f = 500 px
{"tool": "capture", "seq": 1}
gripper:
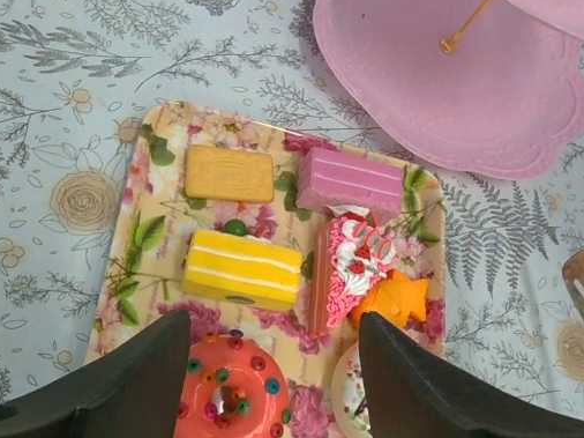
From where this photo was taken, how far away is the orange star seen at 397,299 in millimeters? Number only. 316
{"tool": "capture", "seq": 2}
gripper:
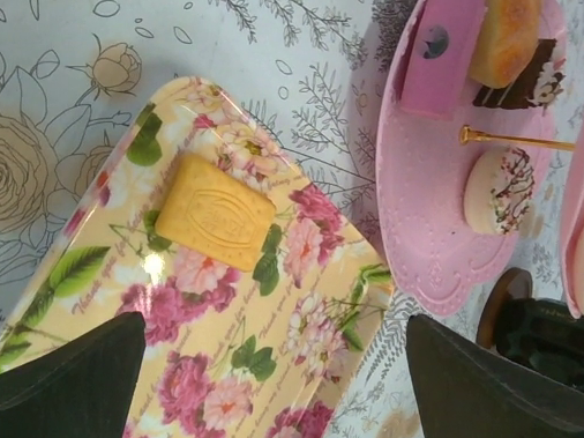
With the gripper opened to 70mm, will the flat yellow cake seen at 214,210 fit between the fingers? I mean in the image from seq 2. Yep
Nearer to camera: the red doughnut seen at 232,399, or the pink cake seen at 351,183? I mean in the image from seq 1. red doughnut
